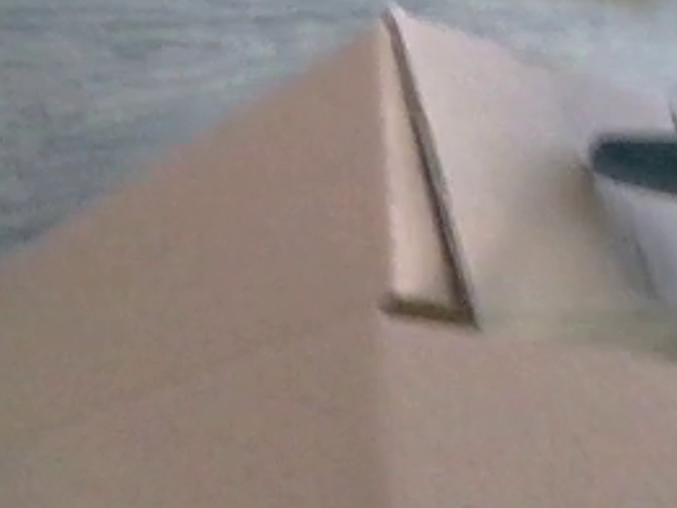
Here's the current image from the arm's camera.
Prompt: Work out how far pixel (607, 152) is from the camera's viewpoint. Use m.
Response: 0.180 metres.

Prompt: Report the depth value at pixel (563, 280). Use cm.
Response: 17.2 centimetres.

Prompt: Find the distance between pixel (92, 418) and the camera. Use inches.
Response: 8.2 inches.

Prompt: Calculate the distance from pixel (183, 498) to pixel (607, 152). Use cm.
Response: 9.6 centimetres.

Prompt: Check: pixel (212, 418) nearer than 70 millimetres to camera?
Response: No.

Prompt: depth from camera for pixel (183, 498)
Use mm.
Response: 178 millimetres.

